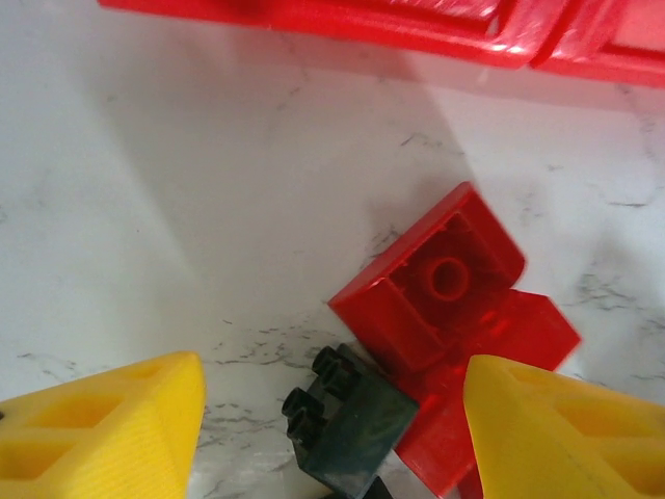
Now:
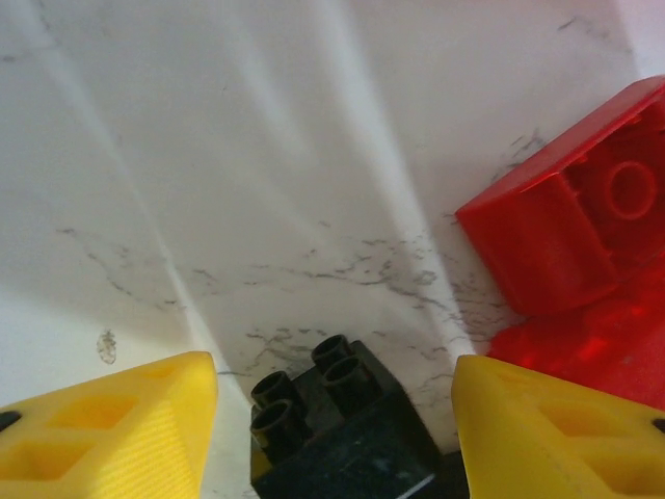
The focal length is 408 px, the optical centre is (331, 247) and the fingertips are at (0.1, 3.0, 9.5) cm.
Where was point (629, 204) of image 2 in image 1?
[448, 289]
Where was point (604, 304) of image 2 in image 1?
[436, 367]
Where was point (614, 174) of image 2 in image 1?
[434, 268]
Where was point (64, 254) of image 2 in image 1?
[25, 373]
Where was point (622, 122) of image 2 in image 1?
[433, 231]
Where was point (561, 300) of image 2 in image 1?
[407, 367]
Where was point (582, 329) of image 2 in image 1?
[422, 387]
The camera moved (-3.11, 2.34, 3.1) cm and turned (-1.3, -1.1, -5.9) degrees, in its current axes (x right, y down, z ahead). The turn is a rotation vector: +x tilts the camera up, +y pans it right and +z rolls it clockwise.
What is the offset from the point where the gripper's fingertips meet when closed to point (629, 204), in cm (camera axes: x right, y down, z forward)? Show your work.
Same point in image 1: (448, 289)
Lens distortion: small
With the camera's turn undone = (448, 289) rotated by (1.3, 1.1, 5.9) degrees = (452, 292)
Shift in x = 452 - 629 = -177 px
Pixels from centre = 452 - 331 = 121 px
Depth = (focal length · move right - pixels from centre · move ahead) / shift = (408 · (-3.11) - 121 · 3.1) / (-177) = (-1268.88 - 375.1) / (-177) = -1643.98 / (-177) = 9.3 cm
Right of the camera = (x - centre x) · depth / focal length = (629 - 331) · 9.3 / 408 = 6.8 cm
Down from the camera = (y - centre y) · depth / focal length = (204 - 247) · 9.3 / 408 = -1.0 cm
From the fingertips = (right, down, depth) - fingertips = (6.8, -1.0, 9.3) - (0.1, 3.0, 9.5) = (6.7, -4.0, -0.2) cm
Between the fingers? no
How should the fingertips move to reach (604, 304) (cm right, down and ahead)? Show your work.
Same point in image 1: (436, 367)
Lens distortion: small
With the camera's turn undone = (436, 367) rotated by (1.3, 1.1, 5.9) degrees = (431, 368)
Shift in x = 431 - 604 = -173 px
Pixels from centre = 431 - 331 = 100 px
Depth = (focal length · move right - pixels from centre · move ahead) / shift = (408 · (-3.11) - 100 · 3.1) / (-173) = (-1268.88 - 310) / (-173) = -1578.88 / (-173) = 9.1 cm
Right of the camera = (x - centre x) · depth / focal length = (604 - 331) · 9.1 / 408 = 6.1 cm
Down from the camera = (y - centre y) · depth / focal length = (304 - 247) · 9.1 / 408 = 1.3 cm
From the fingertips = (right, down, depth) - fingertips = (6.1, 1.3, 9.1) - (0.1, 3.0, 9.5) = (6.0, -1.7, -0.4) cm
Between the fingers? no
